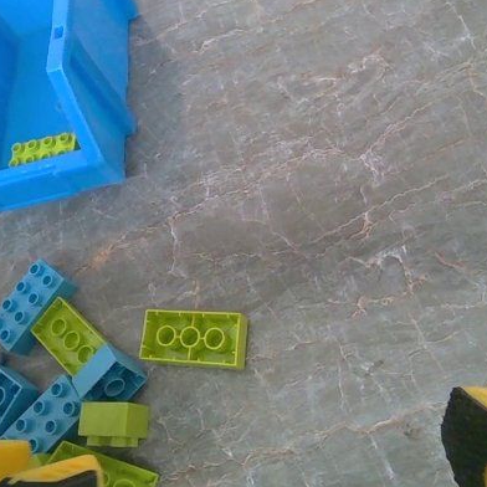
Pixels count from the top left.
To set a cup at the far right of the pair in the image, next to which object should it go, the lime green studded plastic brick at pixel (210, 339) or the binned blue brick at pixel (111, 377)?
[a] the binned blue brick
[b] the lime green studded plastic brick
[b] the lime green studded plastic brick
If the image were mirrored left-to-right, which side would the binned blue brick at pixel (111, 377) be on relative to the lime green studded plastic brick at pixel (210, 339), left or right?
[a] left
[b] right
[b] right
